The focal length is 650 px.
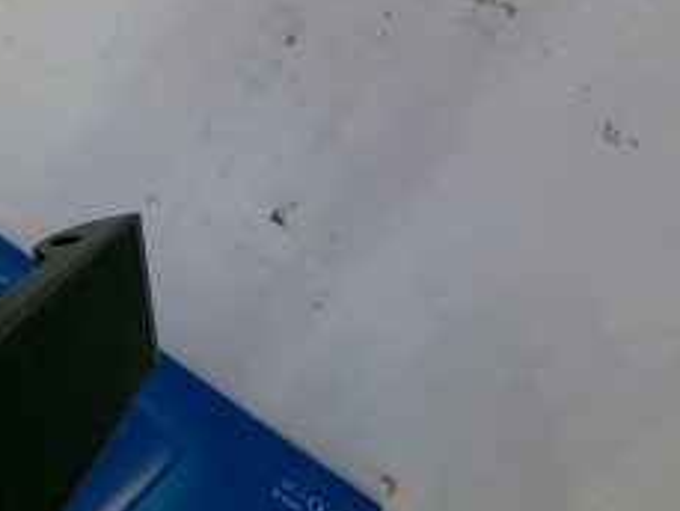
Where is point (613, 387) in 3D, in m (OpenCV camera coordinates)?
(0.121, 0.059, 0.279)

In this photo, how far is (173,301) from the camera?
0.305 meters

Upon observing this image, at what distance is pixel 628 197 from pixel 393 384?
0.432 feet

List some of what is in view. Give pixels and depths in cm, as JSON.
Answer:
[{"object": "blue box", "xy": [239, 494], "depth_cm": 26.1}]

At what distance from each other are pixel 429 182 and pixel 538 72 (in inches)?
2.50

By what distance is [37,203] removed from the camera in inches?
12.03

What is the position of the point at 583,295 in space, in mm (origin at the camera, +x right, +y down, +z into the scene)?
(105, 17, 272)

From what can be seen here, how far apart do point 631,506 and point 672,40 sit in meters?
0.207

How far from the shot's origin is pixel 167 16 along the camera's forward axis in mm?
275

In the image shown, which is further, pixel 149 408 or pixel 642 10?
pixel 149 408

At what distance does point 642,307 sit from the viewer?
269mm

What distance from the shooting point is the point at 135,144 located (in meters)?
0.291

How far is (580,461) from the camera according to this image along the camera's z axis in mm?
290

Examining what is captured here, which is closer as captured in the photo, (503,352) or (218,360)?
(503,352)

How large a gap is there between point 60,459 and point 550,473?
0.860ft

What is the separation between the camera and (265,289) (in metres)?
0.296

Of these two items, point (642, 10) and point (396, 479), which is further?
point (396, 479)

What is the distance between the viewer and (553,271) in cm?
27.2
